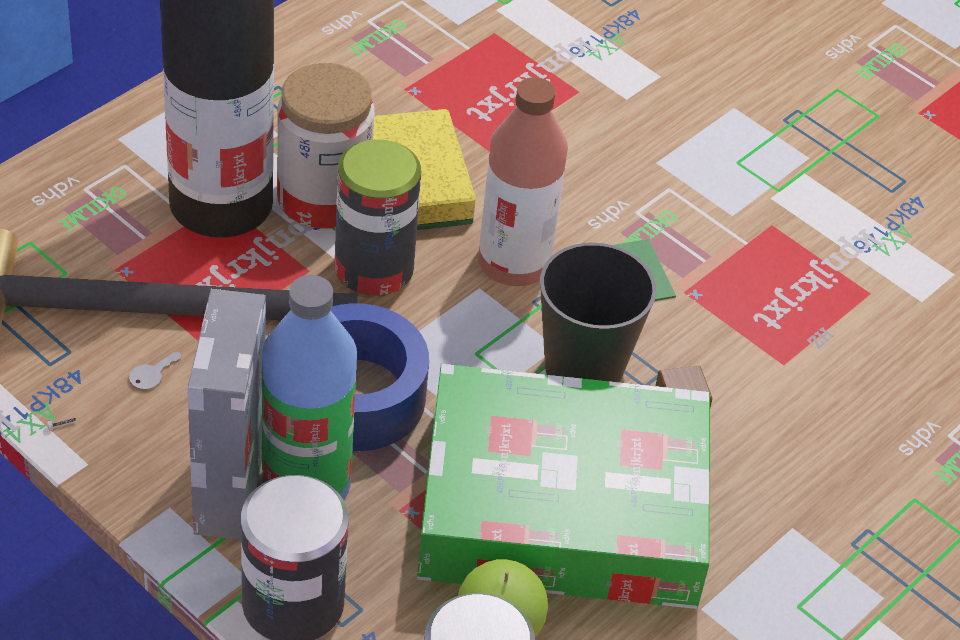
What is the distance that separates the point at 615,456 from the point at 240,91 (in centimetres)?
41.1

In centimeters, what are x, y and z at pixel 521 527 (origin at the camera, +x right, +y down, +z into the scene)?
(3.0, 15.0, 154.2)

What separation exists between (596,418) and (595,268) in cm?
14.0

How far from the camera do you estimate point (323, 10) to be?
6.547 feet

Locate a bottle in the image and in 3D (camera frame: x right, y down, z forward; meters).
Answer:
(523, 188), at (0.035, -0.104, 1.695)

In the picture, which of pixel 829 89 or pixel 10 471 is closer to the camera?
pixel 829 89

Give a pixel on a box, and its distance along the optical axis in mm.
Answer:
(570, 484), 1572 mm

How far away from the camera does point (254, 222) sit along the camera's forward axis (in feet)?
5.890

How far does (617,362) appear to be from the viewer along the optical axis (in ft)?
5.483

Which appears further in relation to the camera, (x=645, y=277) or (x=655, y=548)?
(x=645, y=277)

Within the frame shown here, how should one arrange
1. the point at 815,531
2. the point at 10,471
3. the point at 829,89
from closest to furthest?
the point at 815,531 → the point at 829,89 → the point at 10,471

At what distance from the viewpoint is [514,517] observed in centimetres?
154.8

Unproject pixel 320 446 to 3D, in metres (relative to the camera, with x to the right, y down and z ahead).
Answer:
(-0.115, 0.091, 1.545)

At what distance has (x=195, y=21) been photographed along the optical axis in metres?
1.619

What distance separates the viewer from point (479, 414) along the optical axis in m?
1.610

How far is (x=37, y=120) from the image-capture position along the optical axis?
3.025 metres

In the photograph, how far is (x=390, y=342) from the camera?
168.3 cm

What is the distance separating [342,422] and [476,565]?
0.143 metres

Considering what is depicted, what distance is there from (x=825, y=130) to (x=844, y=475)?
0.397 meters
